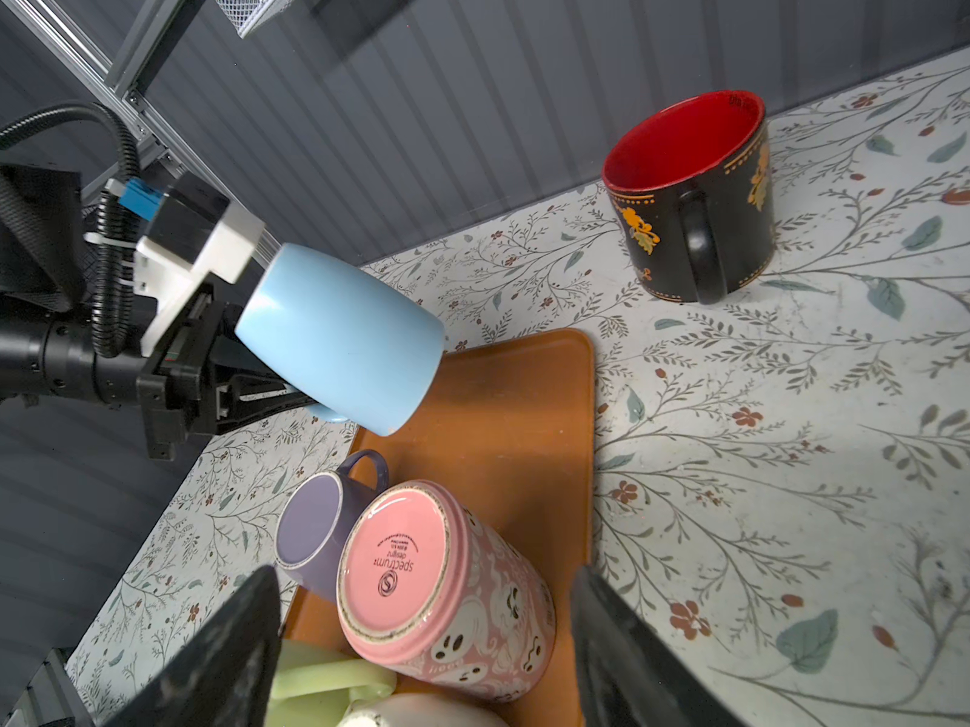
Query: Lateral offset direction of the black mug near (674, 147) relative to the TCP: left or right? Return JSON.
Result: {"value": "right"}
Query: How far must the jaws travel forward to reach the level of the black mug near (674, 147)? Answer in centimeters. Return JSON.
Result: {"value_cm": 31.7}
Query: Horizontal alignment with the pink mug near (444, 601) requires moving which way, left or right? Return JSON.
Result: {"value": "right"}
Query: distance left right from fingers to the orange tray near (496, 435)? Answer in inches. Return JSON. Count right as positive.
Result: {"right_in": 2.7}
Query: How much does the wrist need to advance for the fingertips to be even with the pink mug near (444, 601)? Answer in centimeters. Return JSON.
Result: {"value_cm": 5.8}
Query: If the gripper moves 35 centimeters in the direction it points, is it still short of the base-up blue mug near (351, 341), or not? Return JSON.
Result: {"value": false}
